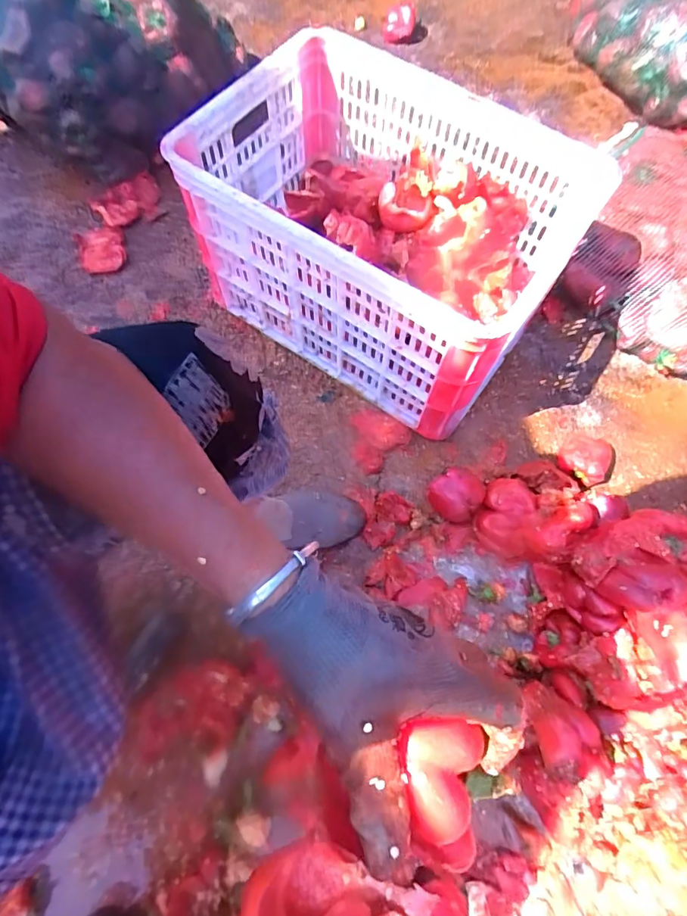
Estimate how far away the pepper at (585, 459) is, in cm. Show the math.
Edge pixels: (556, 460), (615, 460)
True span ≈ 9.5 cm
Apparent span = 615 − 556 = 59 px
Focal length ≈ 490 px
Distance from the camera = focal length × true span ÷ apparent span = 490 × 9.5 ÷ 59 = 78.9 cm
